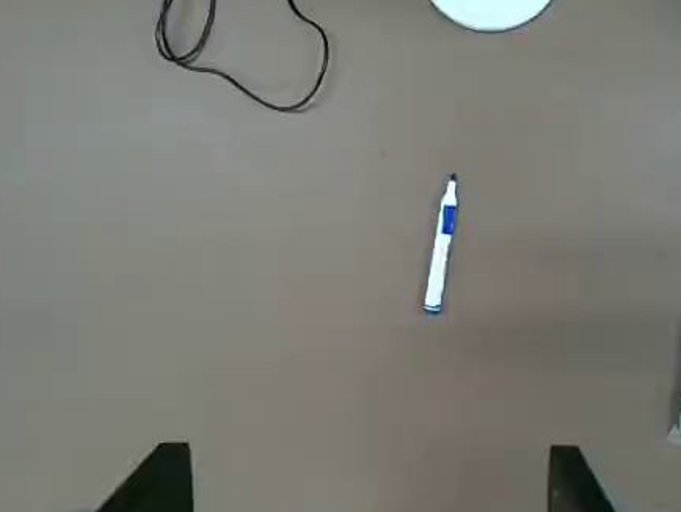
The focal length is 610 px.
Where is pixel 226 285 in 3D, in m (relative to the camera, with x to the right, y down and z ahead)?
(-0.112, 0.029, 0.623)

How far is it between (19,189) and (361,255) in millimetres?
344

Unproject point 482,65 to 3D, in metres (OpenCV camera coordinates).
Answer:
(0.136, -0.183, 0.571)

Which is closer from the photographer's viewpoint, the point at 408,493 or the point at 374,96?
the point at 374,96

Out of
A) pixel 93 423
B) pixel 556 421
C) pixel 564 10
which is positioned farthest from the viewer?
pixel 93 423

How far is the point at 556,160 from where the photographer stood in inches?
22.59

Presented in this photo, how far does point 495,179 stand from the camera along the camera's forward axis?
582 millimetres

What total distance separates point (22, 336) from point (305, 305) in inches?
11.42

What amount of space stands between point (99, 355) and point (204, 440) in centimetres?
13.7

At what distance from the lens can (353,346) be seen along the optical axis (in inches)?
24.24

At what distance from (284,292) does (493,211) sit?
0.22 meters

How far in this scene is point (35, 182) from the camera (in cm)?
63.2

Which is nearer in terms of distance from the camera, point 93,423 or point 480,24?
point 480,24

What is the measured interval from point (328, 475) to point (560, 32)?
0.50 meters

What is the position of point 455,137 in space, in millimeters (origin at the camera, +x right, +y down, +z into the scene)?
(112, -115, 582)

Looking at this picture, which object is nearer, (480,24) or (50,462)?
(480,24)

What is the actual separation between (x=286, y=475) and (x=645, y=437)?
37.3cm

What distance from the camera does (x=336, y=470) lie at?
2.072ft

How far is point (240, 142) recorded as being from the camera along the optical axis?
1.986 ft

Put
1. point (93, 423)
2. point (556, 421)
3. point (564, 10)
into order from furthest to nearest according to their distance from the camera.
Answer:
point (93, 423) → point (556, 421) → point (564, 10)

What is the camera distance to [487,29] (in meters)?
0.56

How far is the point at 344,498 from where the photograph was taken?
0.63 m

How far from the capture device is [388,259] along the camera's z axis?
0.60 m
